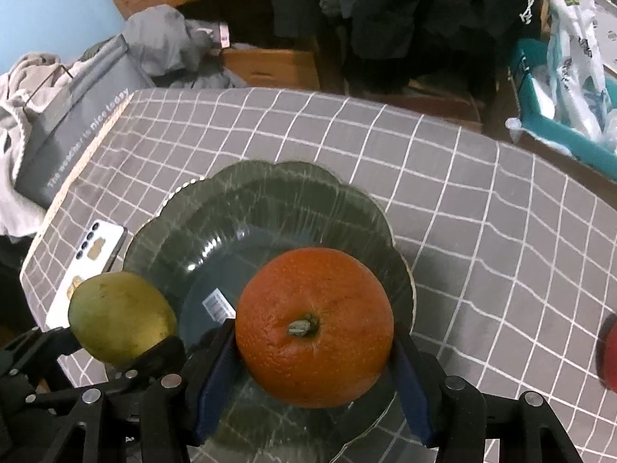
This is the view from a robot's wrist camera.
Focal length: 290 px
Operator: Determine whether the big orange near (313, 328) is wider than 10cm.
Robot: No.
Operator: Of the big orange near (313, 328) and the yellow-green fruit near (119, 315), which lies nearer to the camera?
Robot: The big orange.
